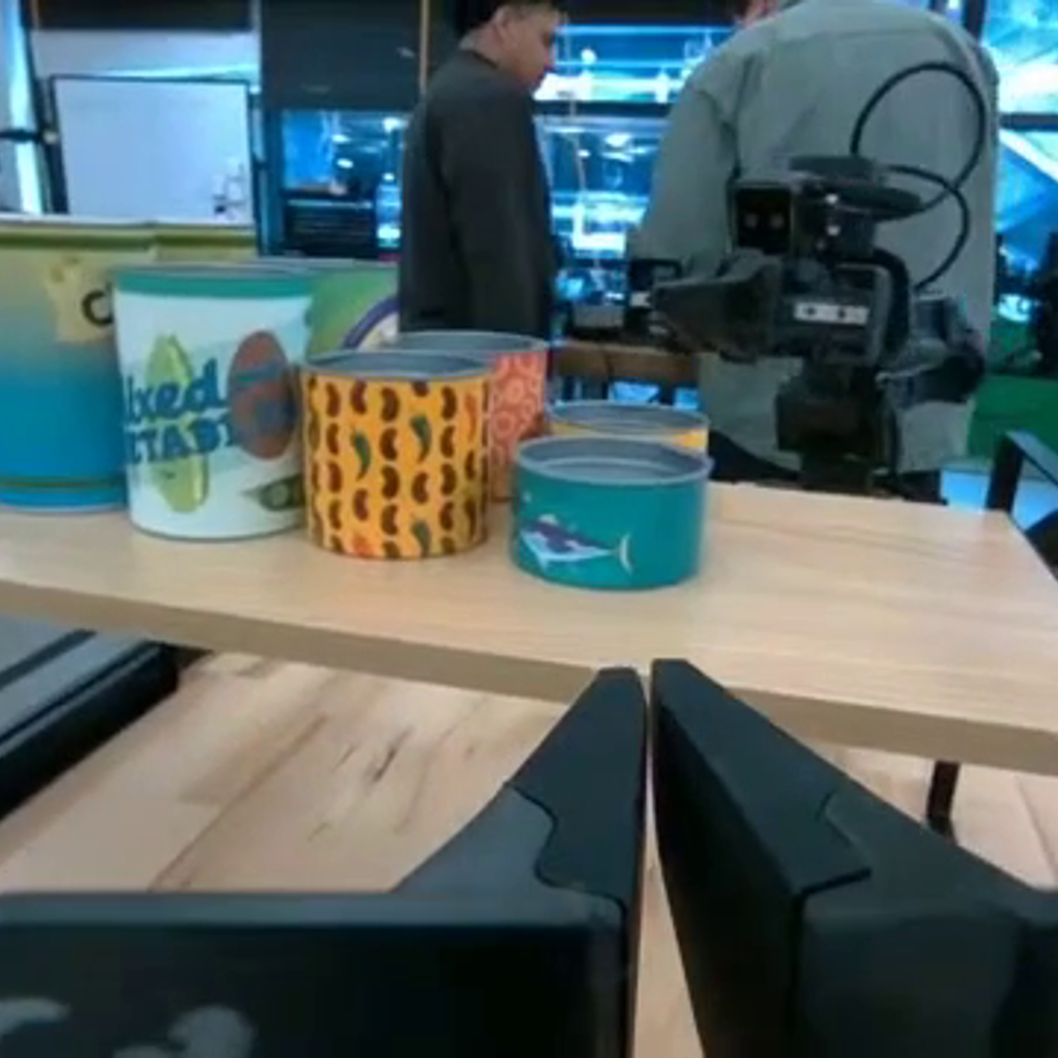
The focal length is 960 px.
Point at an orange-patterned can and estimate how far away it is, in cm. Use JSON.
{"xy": [398, 474], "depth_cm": 29.5}
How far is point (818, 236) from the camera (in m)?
0.58
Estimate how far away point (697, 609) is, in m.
0.28
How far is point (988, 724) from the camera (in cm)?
22.7
